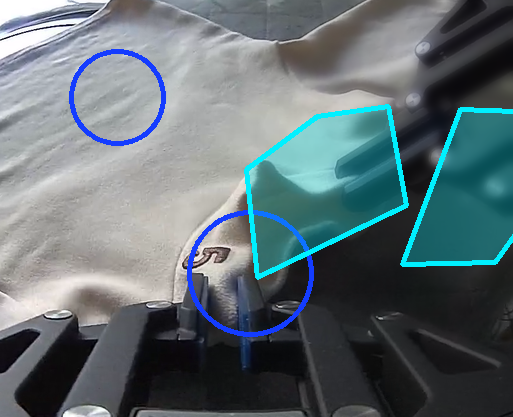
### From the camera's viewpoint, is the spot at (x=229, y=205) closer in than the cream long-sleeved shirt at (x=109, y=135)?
yes

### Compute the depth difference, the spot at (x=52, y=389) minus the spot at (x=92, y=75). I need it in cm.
-25.9 cm

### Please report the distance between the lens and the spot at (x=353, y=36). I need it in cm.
35.5 cm

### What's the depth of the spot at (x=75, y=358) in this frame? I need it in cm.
8.8 cm

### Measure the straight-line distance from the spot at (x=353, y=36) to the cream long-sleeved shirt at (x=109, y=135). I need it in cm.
21.1 cm

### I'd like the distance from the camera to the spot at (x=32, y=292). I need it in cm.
19.3 cm

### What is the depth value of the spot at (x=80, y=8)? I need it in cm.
42.4 cm

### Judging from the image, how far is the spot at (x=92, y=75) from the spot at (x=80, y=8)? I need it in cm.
14.9 cm

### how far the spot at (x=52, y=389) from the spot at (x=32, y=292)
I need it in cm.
13.6 cm

